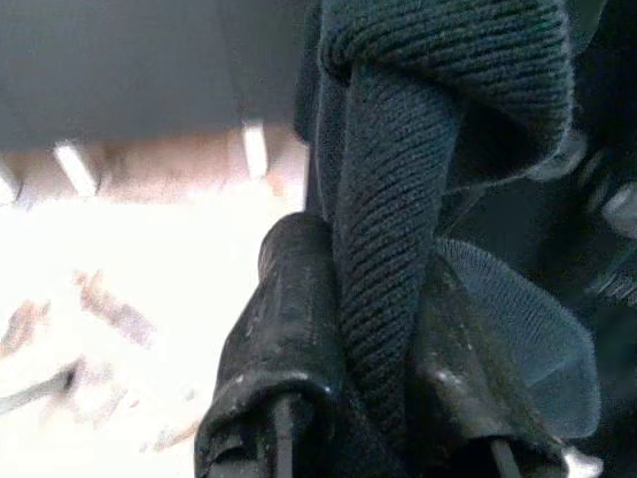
Q1. What is the depth value of pixel column 153, row 393?
(A) 714.3 centimetres
(B) 163.8 centimetres
(C) 78.4 centimetres
(D) 342.0 centimetres
A1. (C)

Q2. Does pixel column 79, row 243 fall at a range of less than 40 centimetres from the camera?
(A) No
(B) Yes
A2. (A)

Q3. Which one is farther, camera-wise: pixel column 39, row 416 or pixel column 218, row 8?
(A) pixel column 39, row 416
(B) pixel column 218, row 8
A3. (A)

Q4. I need to know if pixel column 344, row 263 is closer than 3 centimetres to the camera.
(A) No
(B) Yes
A4. (A)

Q5. How far would I have to move to get from pixel column 344, row 263 to pixel column 79, row 243 in a straight line?
(A) 23.0 centimetres
(B) 38.4 centimetres
(C) 63.9 centimetres
(D) 106.4 centimetres
A5. (D)

Q6. Compute the depth of pixel column 93, row 159 in camera coordinates.
(A) 155.5 centimetres
(B) 227.0 centimetres
(C) 73.0 centimetres
(D) 106.5 centimetres
A6. (D)

Q7. What's the camera's distance to pixel column 203, row 364?
(A) 81.2 centimetres
(B) 48.2 centimetres
A7. (A)

